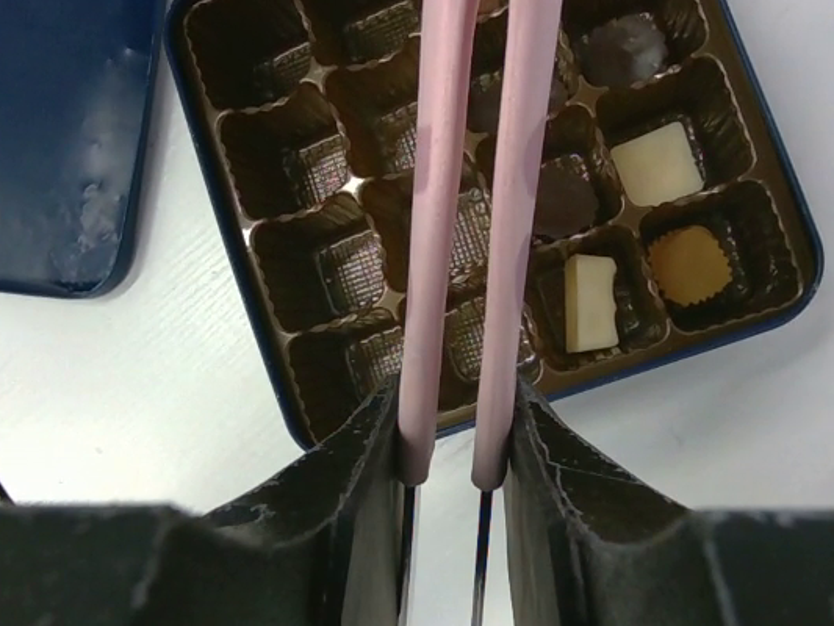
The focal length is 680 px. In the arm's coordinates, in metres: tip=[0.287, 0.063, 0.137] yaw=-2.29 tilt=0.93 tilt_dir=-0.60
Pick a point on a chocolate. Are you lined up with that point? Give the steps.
Chocolate: pixel (623, 47)
Where the gripper would land if lowered vertically: (507, 359)
Offset right in the image ≈ 0.046 m
Offset up in the image ≈ 0.113 m
Image right, in the arm's axes = (cos(yaw), sin(yaw)) = (cos(-2.29), sin(-2.29)) = (-0.659, -0.752)
Image up, in the arm's axes = (-sin(yaw), cos(yaw)) = (0.752, -0.659)
Move = offset right × image right + offset up × image up = 0.046 × (-0.659, -0.752) + 0.113 × (0.752, -0.659) = (0.055, -0.109) m
New position = tip + move = (0.287, 0.063) + (0.055, -0.109) = (0.342, -0.046) m
Distance to move = √(0.055² + (-0.109)²) = 0.122 m
Lined up (within 0.02 m)? 0.122 ≥ 0.02, so no
